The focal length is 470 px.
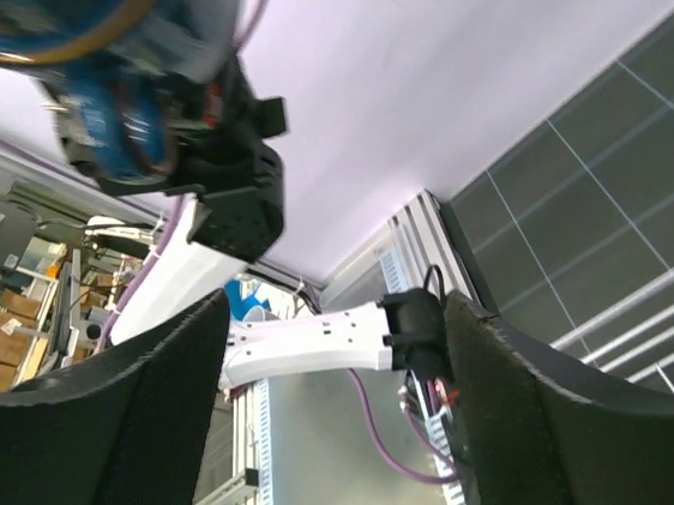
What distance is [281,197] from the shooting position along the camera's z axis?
1.135 ft

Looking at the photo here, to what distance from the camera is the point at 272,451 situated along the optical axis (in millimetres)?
828

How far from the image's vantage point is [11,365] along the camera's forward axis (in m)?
3.347

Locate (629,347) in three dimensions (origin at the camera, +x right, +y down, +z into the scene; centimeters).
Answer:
(28.8, 9.3, 45.4)

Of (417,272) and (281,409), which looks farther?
(281,409)

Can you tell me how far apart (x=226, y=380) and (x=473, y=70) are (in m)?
0.517

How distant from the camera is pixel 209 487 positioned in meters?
0.946

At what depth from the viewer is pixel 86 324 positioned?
0.742 m

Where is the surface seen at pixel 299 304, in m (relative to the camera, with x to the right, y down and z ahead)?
(-0.074, 0.101, 0.932)

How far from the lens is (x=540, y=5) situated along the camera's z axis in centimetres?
59.1

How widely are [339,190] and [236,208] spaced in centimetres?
45.8

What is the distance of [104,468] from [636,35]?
73.6 cm

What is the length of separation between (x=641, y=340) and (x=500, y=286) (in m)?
0.180

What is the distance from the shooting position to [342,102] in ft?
2.165

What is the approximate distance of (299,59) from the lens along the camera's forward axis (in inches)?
23.94

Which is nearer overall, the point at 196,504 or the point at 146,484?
the point at 146,484

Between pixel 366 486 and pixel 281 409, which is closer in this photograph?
pixel 366 486

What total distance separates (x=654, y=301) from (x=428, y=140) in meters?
0.389

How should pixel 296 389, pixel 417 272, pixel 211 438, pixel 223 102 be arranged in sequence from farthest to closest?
pixel 211 438 → pixel 296 389 → pixel 417 272 → pixel 223 102

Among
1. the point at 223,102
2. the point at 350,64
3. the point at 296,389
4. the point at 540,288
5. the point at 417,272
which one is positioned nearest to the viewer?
the point at 223,102

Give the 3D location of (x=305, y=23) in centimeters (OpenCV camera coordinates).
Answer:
(-3.9, -28.4, 57.8)

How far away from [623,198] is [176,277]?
0.479 meters

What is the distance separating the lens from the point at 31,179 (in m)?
0.665
